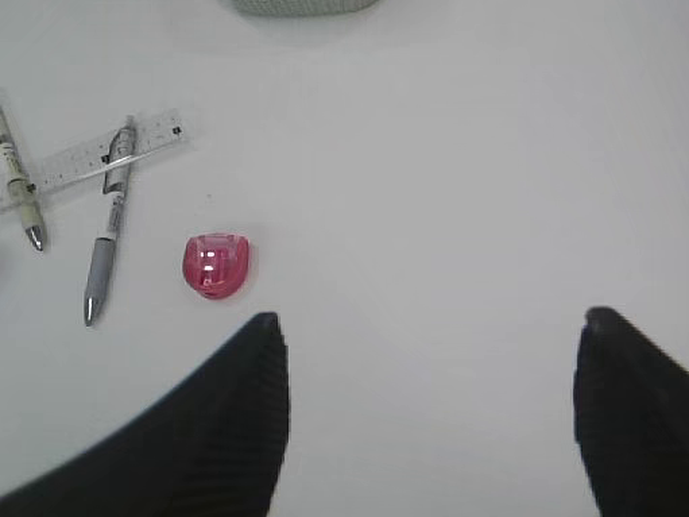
Which vertical edge of the picture, right or left, is furthest from the pink sharpener?
[1] right
[2] left
1
If this photo were mirrored horizontally, on which side of the pink sharpener would the gripper appear, right or left?
[1] left
[2] right
1
